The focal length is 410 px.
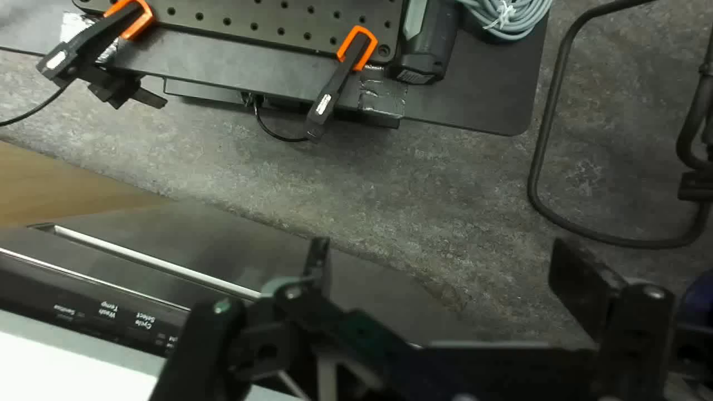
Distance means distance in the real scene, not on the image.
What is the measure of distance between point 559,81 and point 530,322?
73.3 centimetres

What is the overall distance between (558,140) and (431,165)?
0.39m

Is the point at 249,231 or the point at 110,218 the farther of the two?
the point at 249,231

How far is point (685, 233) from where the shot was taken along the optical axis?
127.8 cm

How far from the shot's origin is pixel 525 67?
0.43 metres

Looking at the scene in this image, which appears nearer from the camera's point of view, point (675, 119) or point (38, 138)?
point (38, 138)

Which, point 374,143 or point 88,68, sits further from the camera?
point 374,143

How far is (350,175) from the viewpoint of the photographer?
3.916 feet

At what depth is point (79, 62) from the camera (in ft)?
1.18

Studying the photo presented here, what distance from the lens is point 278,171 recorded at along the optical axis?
3.847 ft

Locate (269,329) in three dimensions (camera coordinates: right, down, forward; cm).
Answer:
(-2.4, 3.5, 11.2)

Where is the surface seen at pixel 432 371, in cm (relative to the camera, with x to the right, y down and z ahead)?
(1.4, 3.2, 7.7)

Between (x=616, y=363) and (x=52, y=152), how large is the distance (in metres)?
1.36

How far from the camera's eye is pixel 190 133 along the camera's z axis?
114.6cm

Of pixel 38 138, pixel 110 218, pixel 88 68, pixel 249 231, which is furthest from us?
pixel 38 138

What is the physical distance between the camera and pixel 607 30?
121.5cm

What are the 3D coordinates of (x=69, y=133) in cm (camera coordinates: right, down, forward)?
(-78.6, -18.4, 111.1)

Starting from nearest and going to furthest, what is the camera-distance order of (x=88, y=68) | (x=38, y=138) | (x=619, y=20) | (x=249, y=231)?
(x=88, y=68) < (x=249, y=231) < (x=38, y=138) < (x=619, y=20)

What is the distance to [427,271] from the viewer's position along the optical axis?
1224 millimetres

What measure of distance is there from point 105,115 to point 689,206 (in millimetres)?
1746

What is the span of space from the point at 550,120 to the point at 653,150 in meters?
0.34

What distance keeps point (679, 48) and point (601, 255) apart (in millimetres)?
667

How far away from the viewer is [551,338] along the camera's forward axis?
127.0 centimetres
